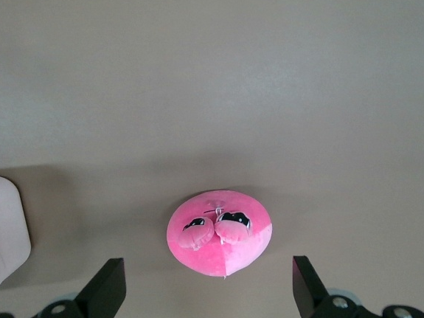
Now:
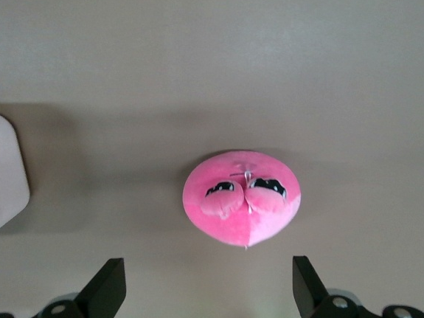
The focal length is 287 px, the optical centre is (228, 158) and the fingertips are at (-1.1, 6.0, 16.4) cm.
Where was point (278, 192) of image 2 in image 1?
[242, 223]
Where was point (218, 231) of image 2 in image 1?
[198, 264]
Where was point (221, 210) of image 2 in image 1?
[193, 242]
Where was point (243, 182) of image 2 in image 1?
[214, 217]
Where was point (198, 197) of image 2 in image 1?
[177, 234]
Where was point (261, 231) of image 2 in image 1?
[235, 260]
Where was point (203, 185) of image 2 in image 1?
[181, 223]
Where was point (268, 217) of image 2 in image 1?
[239, 246]
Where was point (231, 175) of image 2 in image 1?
[204, 213]
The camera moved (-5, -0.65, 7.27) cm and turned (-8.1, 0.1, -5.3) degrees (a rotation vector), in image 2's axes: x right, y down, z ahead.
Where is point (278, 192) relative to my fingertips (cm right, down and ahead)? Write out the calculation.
Same point in image 1: (242, 223)
Lens distortion: small
With the camera's turn undone = (242, 223) rotated by (8.1, -0.1, 5.3) degrees = (237, 182)
Parallax in x = 237 - 278 = -41 px
Pixels from centre = 237 - 228 = 9 px
Depth = (focal length * move right - pixels from centre * move ahead) / parallax = (287 * (-5) - 9 * 7.27) / (-41) = (-1435 - 65.43) / (-41) = -1500.43 / (-41) = 36.6 cm
Right of the camera: about 6.5 cm
Down from the camera: about 4.5 cm
Offset = (right, down, depth) - fingertips = (6.5, 4.5, 36.6) - (-1.1, 6.0, 16.4) = (7.6, -1.5, 20.2) cm
If I closed now, would that point be between the fingertips? no
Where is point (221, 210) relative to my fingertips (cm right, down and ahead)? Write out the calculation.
Same point in image 1: (193, 242)
Lens distortion: small
With the camera's turn undone = (193, 242) rotated by (8.1, -0.1, 5.3) degrees = (188, 196)
Parallax in x = 188 - 221 = -33 px
Pixels from centre = 188 - 228 = -40 px
Depth = (focal length * move right - pixels from centre * move ahead) / parallax = (287 * (-5) - (-40) * 7.27) / (-33) = (-1435 - (-290.8)) / (-33) = -1144.2 / (-33) = 34.7 cm
Right of the camera = (x - centre x) * depth / focal length = (221 - 228) * 34.7 / 287 = -0.8 cm
Down from the camera = (y - centre y) * depth / focal length = (210 - 158) * 34.7 / 287 = 6.3 cm
Offset = (right, down, depth) - fingertips = (-0.8, 6.3, 34.7) - (-1.1, 6.0, 16.4) = (0.3, 0.3, 18.3) cm
If I closed now, would that point be between the fingertips? no
